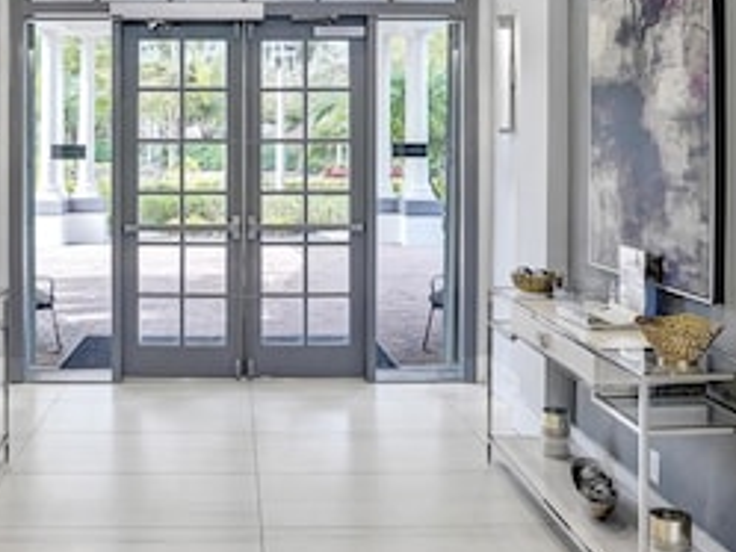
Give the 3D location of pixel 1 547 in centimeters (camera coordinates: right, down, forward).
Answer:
(-135, 99, 413)

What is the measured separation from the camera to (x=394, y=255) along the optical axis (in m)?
7.16

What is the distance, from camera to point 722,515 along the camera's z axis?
401 centimetres

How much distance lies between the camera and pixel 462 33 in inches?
268

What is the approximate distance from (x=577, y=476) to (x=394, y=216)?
3.08 meters

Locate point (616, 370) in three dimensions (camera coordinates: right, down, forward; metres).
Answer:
(0.77, 0.28, 3.70)

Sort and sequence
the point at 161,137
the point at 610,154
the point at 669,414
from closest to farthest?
the point at 669,414, the point at 610,154, the point at 161,137

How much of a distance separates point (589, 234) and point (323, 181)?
215 centimetres

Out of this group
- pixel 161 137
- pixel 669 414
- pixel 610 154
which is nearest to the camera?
pixel 669 414

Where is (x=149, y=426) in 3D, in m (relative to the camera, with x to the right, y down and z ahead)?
(-1.14, 0.77, 5.88)

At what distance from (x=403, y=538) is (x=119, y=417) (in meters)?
2.20

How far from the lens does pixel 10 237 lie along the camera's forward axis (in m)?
6.54

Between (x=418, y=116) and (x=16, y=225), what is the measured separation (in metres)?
2.58

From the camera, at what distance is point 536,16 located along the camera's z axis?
5.57m

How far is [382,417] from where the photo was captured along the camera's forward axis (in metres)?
6.21

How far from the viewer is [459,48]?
22.4ft

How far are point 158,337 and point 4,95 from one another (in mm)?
1756

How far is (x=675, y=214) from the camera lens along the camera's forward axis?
415cm

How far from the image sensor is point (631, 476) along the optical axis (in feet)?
15.9

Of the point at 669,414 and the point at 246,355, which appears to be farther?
the point at 246,355

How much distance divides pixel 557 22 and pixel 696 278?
6.00 ft

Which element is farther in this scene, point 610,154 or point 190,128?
point 190,128
